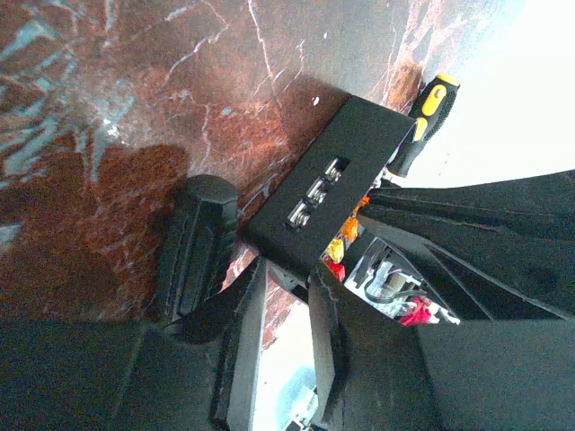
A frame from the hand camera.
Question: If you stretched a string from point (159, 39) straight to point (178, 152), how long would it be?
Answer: ~0.028 m

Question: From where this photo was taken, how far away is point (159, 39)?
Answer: ~0.071 m

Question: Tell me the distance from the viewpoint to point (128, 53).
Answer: ~0.067 m

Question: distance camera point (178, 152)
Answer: ~0.091 m

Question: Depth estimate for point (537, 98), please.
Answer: ~0.579 m

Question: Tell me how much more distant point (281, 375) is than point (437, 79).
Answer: ~0.130 m

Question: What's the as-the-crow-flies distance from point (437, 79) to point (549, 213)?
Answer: ~0.189 m

